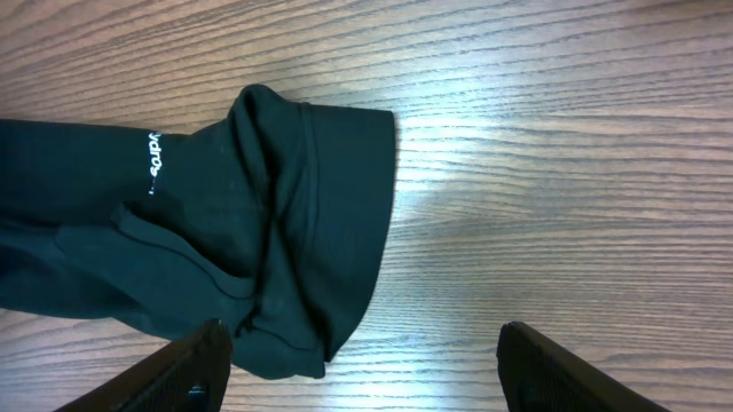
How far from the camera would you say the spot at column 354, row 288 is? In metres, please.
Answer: 0.285 m
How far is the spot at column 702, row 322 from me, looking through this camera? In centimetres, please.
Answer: 24.3 cm
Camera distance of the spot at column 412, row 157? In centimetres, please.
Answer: 27.2 cm
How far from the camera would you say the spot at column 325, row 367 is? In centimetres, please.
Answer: 28.7 cm
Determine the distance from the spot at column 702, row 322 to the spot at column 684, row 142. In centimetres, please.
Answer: 11.9 cm
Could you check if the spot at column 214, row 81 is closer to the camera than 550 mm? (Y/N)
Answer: Y
